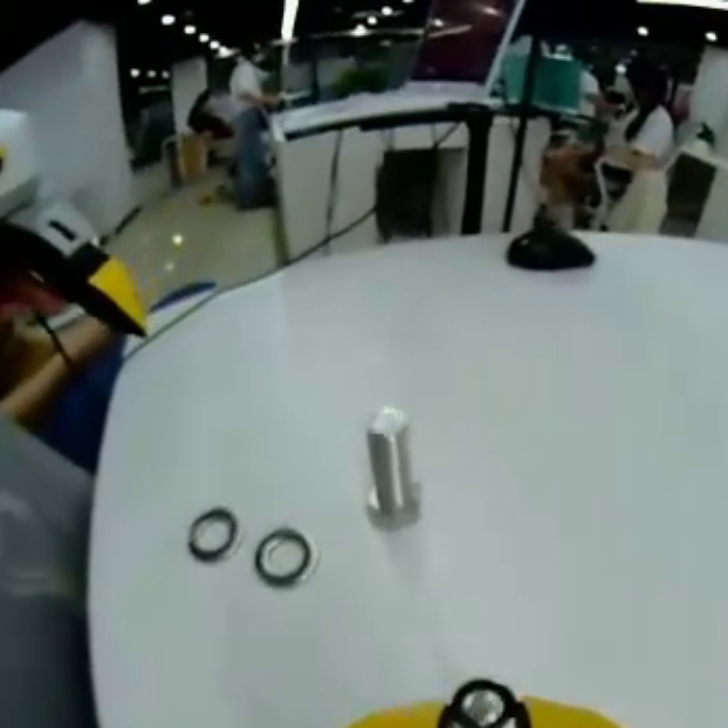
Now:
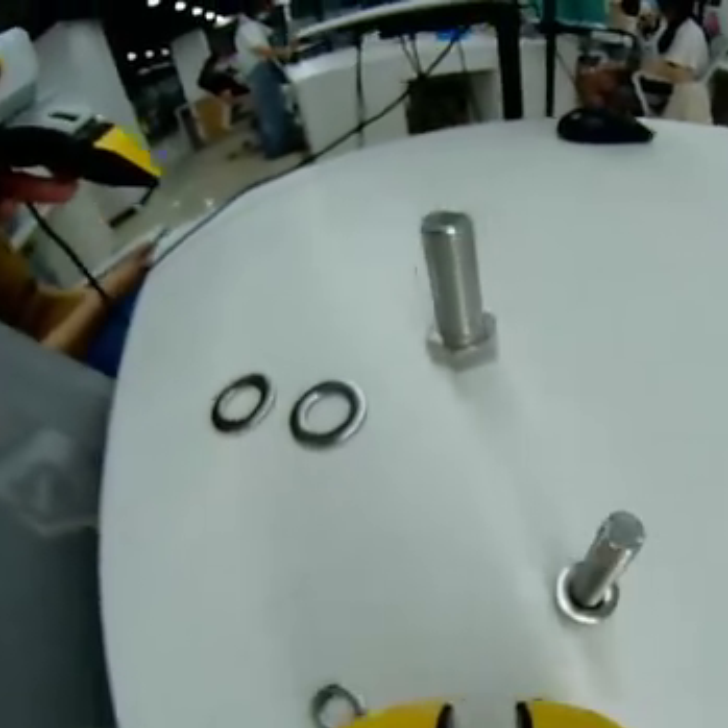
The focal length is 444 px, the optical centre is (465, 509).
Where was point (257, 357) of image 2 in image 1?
[224, 492]
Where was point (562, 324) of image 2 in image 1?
[478, 488]
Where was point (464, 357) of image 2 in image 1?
[396, 520]
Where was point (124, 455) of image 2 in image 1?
[108, 562]
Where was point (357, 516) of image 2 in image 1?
[310, 649]
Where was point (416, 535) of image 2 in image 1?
[354, 667]
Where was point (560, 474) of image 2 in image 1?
[464, 624]
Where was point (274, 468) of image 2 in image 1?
[240, 601]
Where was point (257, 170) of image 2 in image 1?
[228, 224]
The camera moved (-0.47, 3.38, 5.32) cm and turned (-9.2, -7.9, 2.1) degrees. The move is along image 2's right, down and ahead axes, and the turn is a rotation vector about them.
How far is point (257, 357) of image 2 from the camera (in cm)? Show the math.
Same point in image 1: (224, 492)
Lens distortion: too large to triangulate
Depth ~ 20.6 cm
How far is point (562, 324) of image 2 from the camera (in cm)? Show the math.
Same point in image 1: (478, 488)
Lens distortion: too large to triangulate
Depth ~ 19.4 cm
